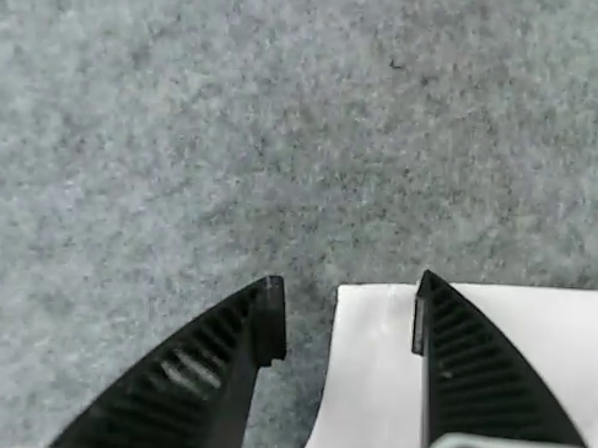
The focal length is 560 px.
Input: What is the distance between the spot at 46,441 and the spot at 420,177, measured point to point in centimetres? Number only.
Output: 10.6
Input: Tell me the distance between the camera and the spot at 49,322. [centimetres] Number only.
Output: 12.7
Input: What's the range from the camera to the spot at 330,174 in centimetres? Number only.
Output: 13.4
